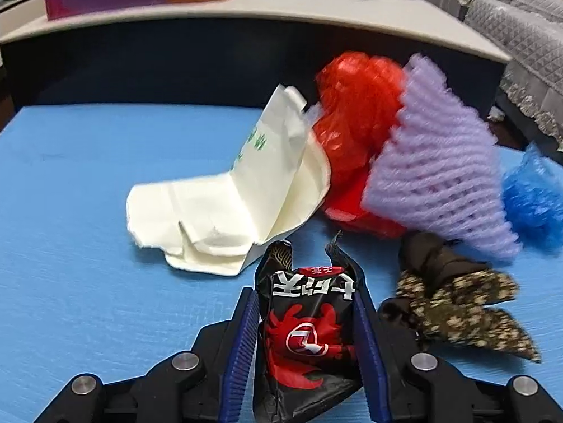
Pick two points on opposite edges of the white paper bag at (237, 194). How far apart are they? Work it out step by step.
Actual size ≈ 11.0 cm
Edges: (158, 249), (316, 140)
Apparent size = √((316 − 158)² + (249 − 140)²) = 192 px
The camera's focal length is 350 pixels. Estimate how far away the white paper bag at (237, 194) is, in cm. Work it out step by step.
Distance from the camera = focal length × actual size ÷ apparent size = 350 × 11.0 ÷ 192 = 20.1 cm
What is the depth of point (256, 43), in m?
0.28
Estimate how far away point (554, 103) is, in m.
0.77
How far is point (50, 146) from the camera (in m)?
0.26
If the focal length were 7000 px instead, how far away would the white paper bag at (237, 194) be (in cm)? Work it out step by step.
Distance from the camera = focal length × actual size ÷ apparent size = 7000 × 11.0 ÷ 192 = 401.0 cm
